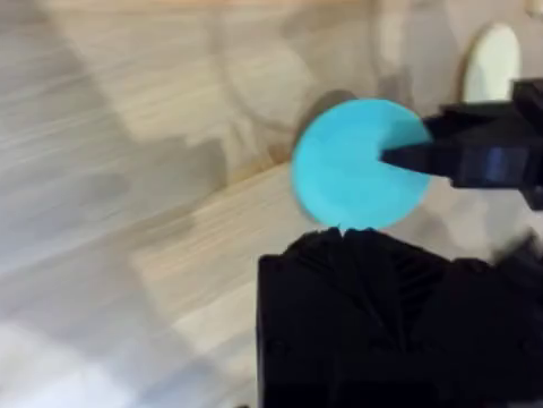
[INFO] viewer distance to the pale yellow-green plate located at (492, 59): 485 millimeters
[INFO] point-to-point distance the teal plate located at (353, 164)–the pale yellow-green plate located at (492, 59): 262 millimeters
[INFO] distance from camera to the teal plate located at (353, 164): 349 millimeters
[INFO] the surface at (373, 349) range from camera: 123 millimeters
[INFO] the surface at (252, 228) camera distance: 337 millimeters
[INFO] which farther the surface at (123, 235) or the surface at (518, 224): the surface at (518, 224)
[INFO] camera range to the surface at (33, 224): 231 millimeters
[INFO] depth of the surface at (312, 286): 148 millimeters
